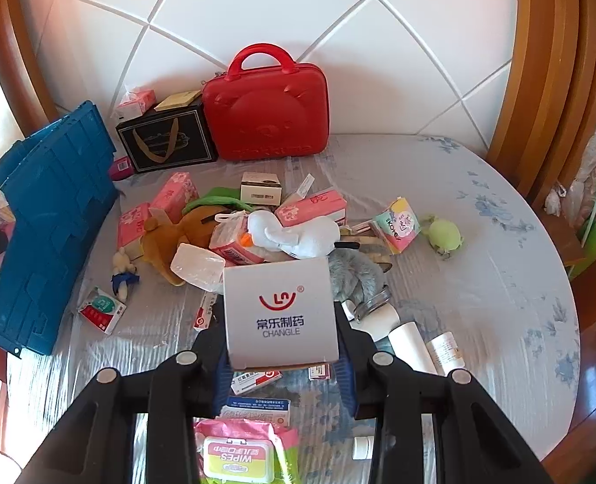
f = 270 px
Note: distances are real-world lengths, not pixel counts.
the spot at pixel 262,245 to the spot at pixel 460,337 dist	35.6cm
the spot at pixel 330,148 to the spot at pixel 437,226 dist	38.4cm
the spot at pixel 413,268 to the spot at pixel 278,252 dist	25.5cm
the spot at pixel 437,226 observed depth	47.1cm
